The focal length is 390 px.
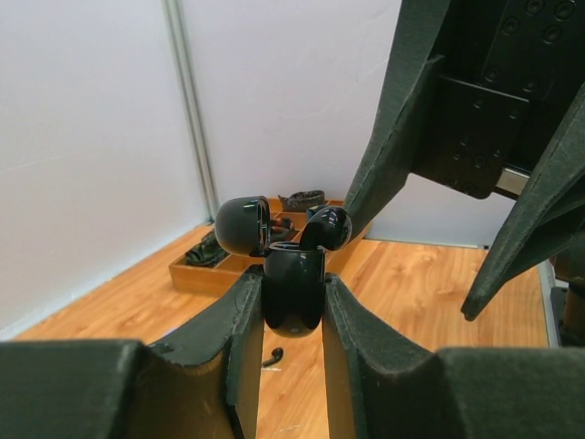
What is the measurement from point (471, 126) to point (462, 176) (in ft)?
0.080

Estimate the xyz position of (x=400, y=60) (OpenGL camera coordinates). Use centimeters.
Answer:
(4.3, 6.2, -15.4)

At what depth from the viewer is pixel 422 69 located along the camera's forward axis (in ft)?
0.491

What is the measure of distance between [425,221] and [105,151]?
0.650 meters

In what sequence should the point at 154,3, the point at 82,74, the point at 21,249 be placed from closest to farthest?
the point at 21,249 → the point at 82,74 → the point at 154,3

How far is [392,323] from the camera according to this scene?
516mm

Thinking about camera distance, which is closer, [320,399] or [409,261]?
[320,399]

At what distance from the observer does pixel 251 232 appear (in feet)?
0.404

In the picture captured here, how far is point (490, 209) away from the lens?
0.743 meters

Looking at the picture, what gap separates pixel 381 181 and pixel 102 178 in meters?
0.719

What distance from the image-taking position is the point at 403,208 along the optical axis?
81.7 cm

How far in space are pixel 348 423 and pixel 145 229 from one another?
0.854 m

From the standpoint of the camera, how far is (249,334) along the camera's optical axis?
0.094 metres

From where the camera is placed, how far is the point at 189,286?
0.650 m

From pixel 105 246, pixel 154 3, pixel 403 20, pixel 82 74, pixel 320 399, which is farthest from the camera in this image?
pixel 154 3

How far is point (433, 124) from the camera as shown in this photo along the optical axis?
0.184 m

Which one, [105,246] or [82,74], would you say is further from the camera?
[105,246]

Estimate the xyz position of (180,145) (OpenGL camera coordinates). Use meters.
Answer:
(-0.266, 0.175, -0.931)

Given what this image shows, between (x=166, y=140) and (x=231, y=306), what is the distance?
85.8 centimetres

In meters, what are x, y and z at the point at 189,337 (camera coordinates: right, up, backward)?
(-0.022, -0.025, -0.081)

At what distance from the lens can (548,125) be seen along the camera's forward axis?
0.526ft

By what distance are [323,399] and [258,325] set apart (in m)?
0.342

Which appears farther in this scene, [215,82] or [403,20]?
[215,82]
